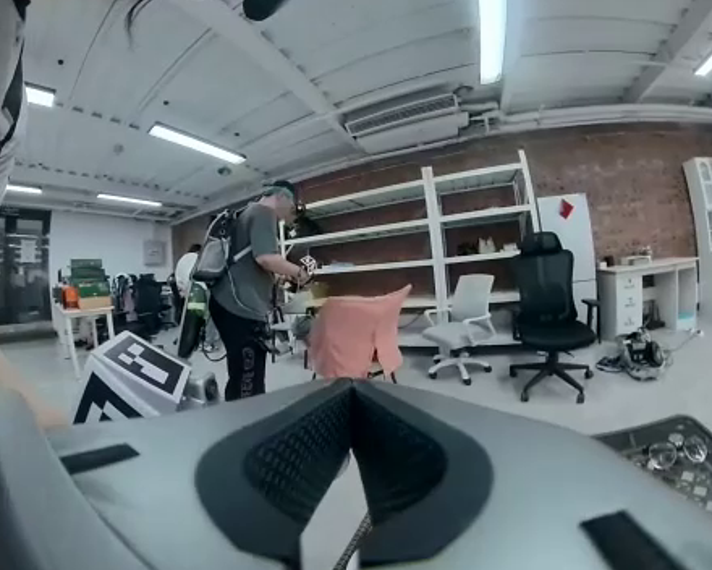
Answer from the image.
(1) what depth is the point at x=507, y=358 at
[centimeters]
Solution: 200.0
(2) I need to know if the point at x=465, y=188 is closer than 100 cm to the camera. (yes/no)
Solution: no
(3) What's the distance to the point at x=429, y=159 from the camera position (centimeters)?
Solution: 270.8
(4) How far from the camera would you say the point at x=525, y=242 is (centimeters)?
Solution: 172.2
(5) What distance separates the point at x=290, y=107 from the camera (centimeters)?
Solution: 214.0
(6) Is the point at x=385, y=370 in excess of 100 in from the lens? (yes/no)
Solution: no
